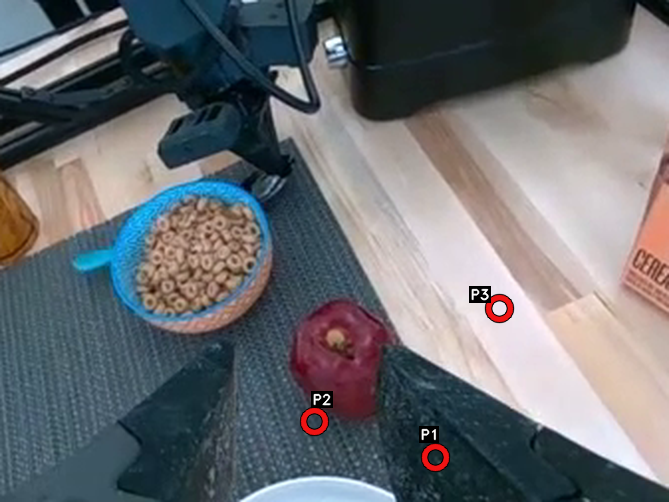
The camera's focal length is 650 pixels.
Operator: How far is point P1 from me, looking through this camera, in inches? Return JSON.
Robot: {"value_in": 3.3}
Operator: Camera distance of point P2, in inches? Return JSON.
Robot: {"value_in": 17.4}
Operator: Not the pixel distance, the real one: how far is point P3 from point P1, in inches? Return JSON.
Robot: {"value_in": 15.7}
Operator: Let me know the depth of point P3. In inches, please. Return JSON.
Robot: {"value_in": 18.5}
